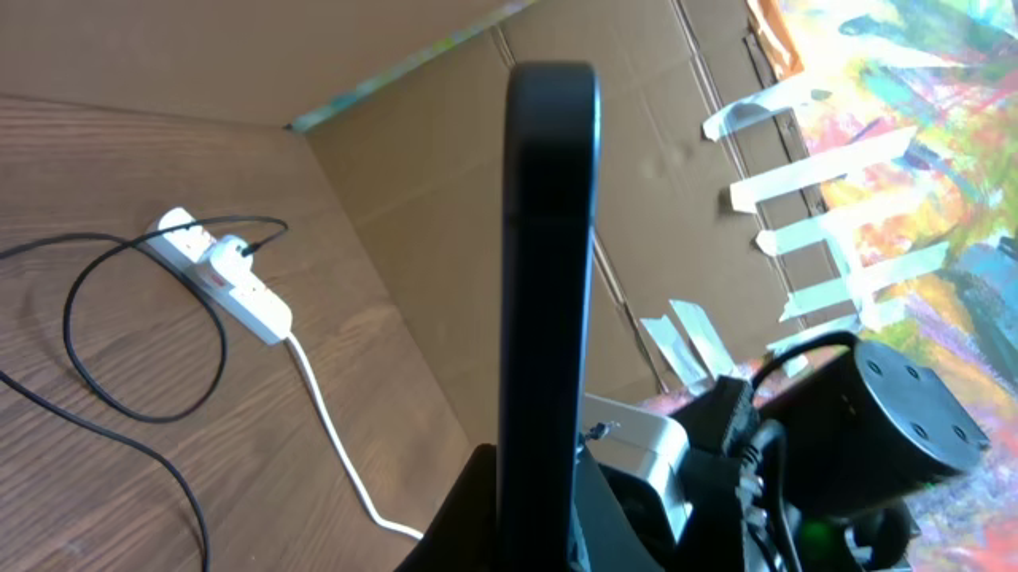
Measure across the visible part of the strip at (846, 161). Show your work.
Real span ≈ 33.1 cm
Edges: (732, 201), (911, 140)
Apparent span = sqrt((911 - 732)^2 + (201 - 140)^2) = 189 px
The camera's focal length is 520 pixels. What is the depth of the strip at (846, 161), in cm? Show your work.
Distance from the camera = focal length * real span / apparent span = 520 * 33.1 / 189 = 91.1 cm
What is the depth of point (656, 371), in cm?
108.5
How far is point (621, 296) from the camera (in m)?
1.06
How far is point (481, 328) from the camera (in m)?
1.10
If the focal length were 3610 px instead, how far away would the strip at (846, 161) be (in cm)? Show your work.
Distance from the camera = focal length * real span / apparent span = 3610 * 33.1 / 189 = 632.2 cm
